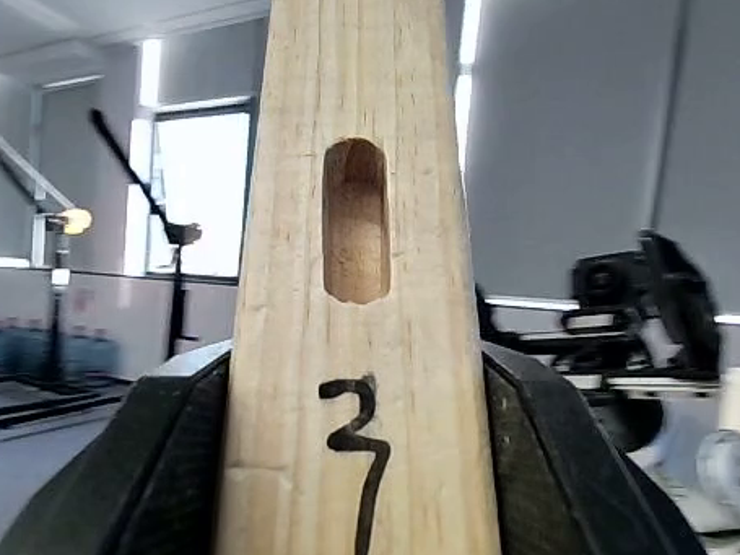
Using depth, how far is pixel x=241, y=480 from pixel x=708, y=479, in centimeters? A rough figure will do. ~29 centimeters
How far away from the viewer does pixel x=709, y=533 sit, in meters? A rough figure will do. ~0.26 meters
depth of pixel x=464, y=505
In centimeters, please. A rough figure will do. ~7 centimeters
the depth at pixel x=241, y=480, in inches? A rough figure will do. ~3 inches
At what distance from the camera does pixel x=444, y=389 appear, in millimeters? ~73 millimeters
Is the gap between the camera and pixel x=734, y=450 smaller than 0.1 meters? Nope
